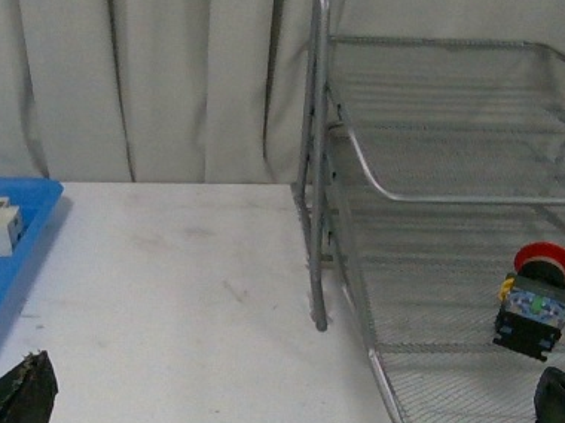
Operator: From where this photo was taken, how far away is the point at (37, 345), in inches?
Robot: Close to 18.4 in.
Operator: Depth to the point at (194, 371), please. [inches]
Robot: 17.8 in.
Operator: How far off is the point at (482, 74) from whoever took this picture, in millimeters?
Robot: Maybe 687 mm.
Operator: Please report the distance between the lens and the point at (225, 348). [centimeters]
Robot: Estimated at 47.9 cm.
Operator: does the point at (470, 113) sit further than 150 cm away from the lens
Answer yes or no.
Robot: no
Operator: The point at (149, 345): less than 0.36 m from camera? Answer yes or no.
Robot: no
